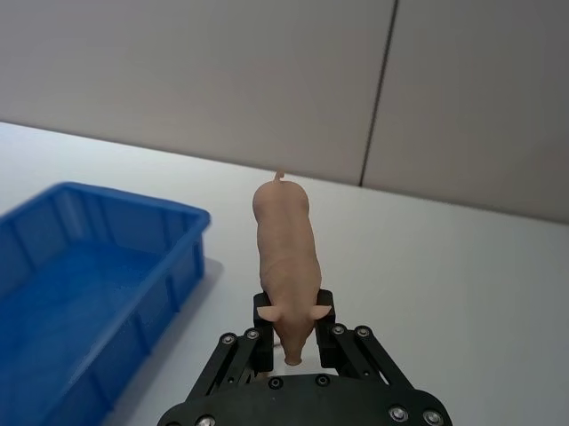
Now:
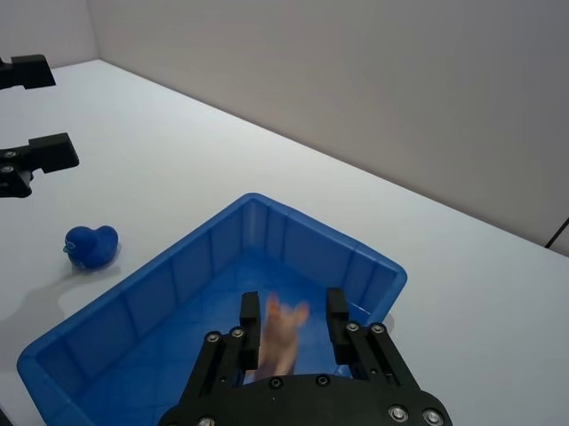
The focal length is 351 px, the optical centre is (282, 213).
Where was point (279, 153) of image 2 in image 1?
[116, 157]
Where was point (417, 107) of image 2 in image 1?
[225, 89]
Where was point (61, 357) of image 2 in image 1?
out of view
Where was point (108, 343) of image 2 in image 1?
out of view
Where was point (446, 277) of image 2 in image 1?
hidden
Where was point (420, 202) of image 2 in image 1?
[253, 172]
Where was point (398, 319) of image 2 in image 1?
[229, 264]
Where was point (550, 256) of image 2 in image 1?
[360, 190]
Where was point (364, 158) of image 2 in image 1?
[198, 146]
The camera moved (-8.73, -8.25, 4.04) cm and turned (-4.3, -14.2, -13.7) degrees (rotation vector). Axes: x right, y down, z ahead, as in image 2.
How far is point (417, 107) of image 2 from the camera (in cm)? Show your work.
Same point in image 1: (225, 89)
Lens distortion: small
With the camera's turn undone = (225, 89) rotated by (4.3, 14.2, 13.7) degrees = (347, 59)
Disparity in x = 347 - 417 = -70 px
Pixels from centre = 347 - 282 = 65 px
Depth = (focal length · move right - pixels from centre · move ahead) / disparity = (351 · (-8.73) - 65 · 4.04) / (-70) = (-3064.23 - 262.6) / (-70) = -3326.83 / (-70) = 47.5 cm
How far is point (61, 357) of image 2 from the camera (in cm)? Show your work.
Same point in image 1: out of view, so can't triangulate
Estimated depth ≈ 23.8 cm
